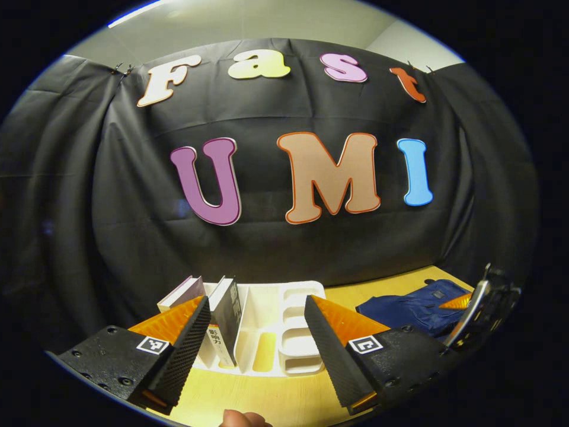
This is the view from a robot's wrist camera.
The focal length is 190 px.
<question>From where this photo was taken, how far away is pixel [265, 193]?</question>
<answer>Pixel [265, 193] sits about 597 mm away.</answer>
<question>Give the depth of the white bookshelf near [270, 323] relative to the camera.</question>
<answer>I'd estimate 462 mm.</answer>
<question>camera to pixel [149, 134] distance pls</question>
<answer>That's 556 mm.</answer>
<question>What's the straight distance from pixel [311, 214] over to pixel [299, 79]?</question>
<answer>About 581 mm apart.</answer>
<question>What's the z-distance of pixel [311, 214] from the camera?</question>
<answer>The depth is 605 mm.</answer>
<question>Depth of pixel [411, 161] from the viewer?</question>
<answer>619 mm from the camera.</answer>
